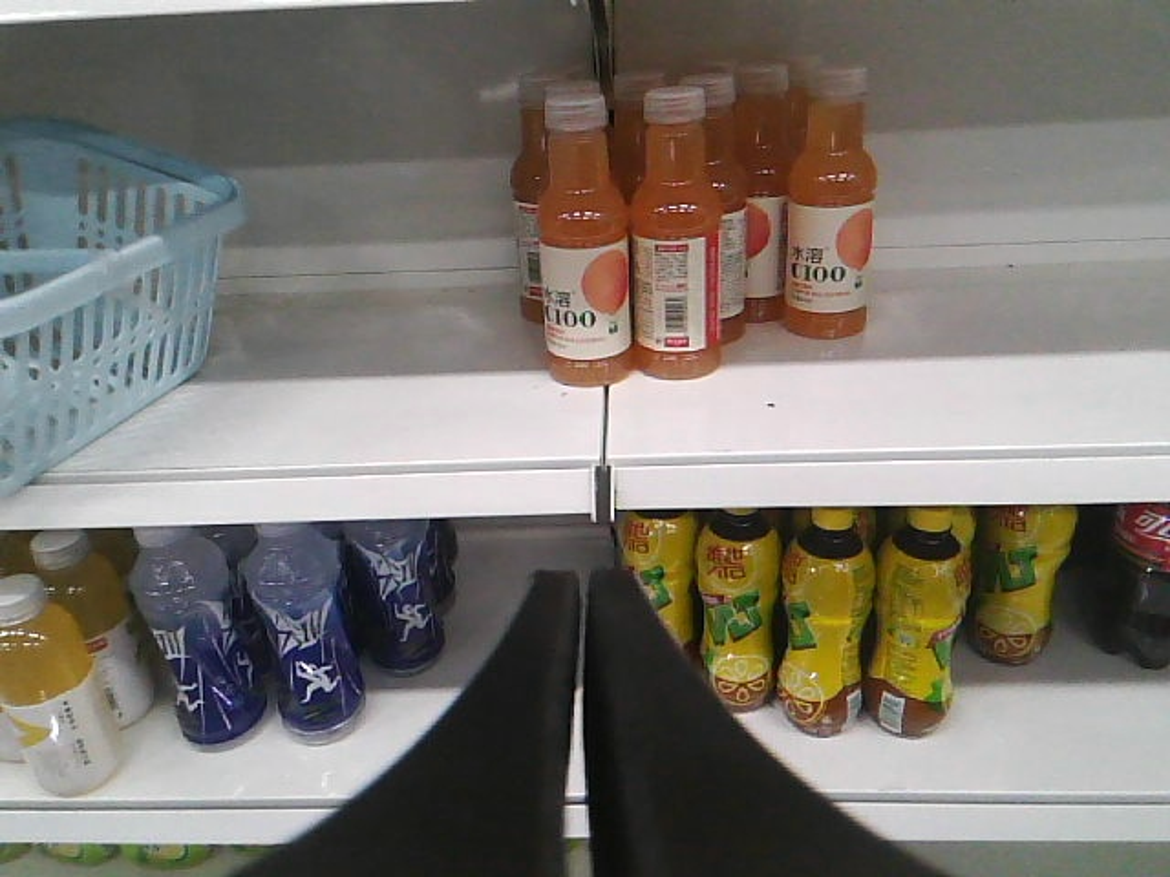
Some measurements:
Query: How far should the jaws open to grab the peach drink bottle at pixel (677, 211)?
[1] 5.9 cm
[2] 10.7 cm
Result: [1]
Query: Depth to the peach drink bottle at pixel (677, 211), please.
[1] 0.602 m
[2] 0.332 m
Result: [1]
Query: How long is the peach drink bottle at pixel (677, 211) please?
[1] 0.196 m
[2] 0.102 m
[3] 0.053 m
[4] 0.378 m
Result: [1]
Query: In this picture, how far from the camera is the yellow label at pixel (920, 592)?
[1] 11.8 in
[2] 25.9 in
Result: [2]
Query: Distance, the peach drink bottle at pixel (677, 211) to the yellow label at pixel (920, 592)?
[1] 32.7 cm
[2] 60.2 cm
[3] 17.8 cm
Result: [1]
